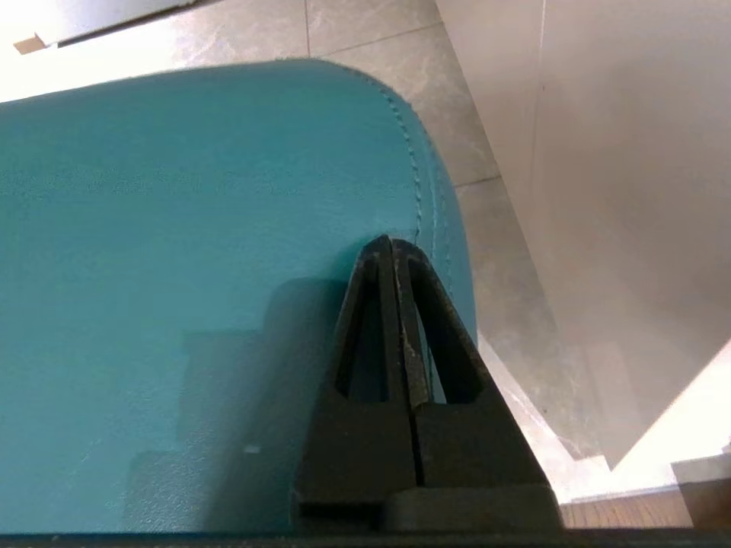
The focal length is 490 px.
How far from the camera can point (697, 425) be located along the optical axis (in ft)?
1.81

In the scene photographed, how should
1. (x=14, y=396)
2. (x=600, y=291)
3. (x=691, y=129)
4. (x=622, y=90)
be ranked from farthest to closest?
(x=600, y=291)
(x=622, y=90)
(x=691, y=129)
(x=14, y=396)

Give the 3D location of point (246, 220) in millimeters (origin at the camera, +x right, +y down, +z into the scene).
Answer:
(-41, -18, 166)

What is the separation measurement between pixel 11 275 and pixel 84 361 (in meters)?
0.05

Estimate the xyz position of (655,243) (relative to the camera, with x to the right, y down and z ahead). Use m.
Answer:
(0.238, -0.025, 0.407)

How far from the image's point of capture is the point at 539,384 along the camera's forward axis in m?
0.74

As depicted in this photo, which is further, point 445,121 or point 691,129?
point 445,121

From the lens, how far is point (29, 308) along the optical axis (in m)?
0.17

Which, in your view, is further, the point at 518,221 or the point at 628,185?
the point at 518,221

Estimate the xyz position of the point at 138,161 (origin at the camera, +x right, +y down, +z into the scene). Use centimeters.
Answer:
(-8.4, -4.2, 17.8)

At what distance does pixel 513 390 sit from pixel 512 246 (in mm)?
269

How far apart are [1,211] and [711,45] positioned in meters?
0.37

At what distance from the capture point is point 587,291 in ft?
2.00

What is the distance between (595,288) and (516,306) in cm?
24.8

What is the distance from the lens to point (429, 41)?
1.24 metres

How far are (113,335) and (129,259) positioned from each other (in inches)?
1.12

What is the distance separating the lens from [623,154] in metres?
0.44

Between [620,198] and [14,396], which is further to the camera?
[620,198]

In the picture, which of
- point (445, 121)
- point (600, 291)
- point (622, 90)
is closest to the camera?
point (622, 90)

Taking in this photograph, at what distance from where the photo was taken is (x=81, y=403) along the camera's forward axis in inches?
6.09

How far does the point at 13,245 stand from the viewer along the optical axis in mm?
176

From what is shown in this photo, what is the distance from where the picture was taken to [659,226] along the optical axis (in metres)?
0.40

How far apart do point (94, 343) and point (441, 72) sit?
3.818 ft
